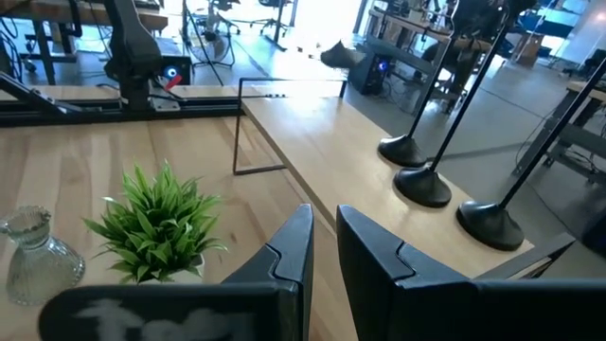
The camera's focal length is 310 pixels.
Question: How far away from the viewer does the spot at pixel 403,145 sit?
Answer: Maybe 0.421 metres.

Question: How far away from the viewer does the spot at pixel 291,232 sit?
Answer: Maybe 0.082 metres.

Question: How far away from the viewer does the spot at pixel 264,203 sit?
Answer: Maybe 0.522 metres.

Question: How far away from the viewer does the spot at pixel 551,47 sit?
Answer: Maybe 4.295 metres.

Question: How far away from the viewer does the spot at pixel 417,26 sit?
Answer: Maybe 3.292 metres.

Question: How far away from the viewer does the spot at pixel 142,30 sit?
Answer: Maybe 0.575 metres.

